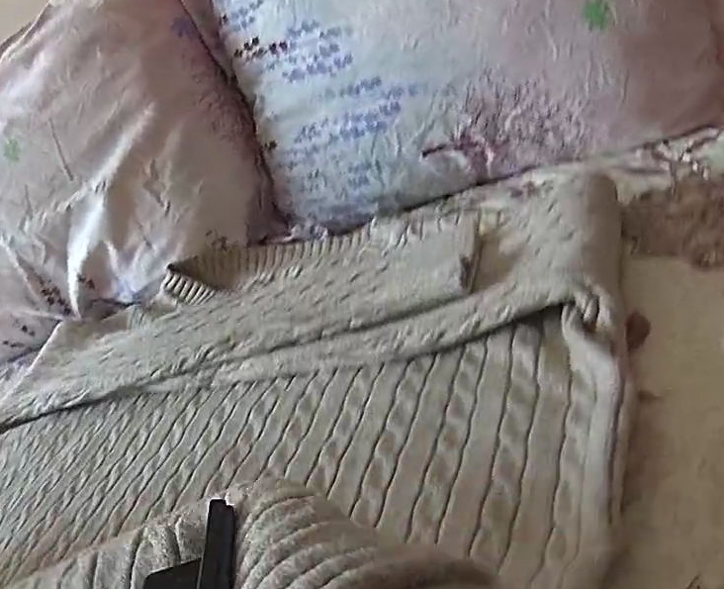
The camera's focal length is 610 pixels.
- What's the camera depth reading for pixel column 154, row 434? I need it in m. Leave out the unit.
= 0.329
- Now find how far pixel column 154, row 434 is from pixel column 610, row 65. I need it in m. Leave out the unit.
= 0.394
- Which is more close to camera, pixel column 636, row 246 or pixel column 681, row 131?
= pixel column 636, row 246
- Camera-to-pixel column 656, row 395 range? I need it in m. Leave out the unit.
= 0.213
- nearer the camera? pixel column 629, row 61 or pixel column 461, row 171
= pixel column 629, row 61
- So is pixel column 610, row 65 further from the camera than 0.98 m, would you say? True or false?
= False
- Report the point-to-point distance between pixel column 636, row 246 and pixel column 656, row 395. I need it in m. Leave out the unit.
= 0.128
